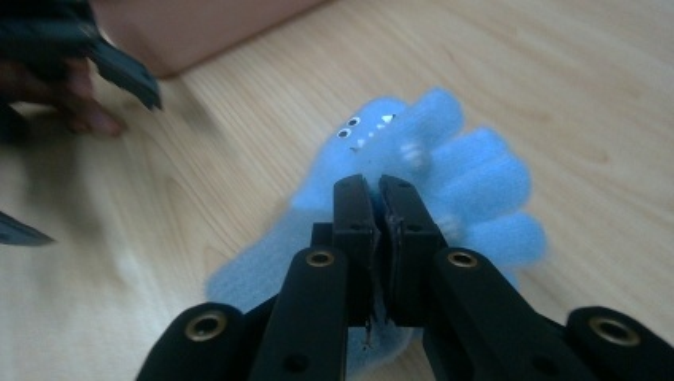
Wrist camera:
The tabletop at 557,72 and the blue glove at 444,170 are 190 mm apart.
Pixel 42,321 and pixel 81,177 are 92 mm apart.
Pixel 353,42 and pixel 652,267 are 243 mm apart.
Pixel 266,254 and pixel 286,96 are 154 mm apart.
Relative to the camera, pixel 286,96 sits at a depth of 254 mm.
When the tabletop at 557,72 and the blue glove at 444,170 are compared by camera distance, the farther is the tabletop.
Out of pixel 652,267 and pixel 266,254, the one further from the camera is pixel 652,267.
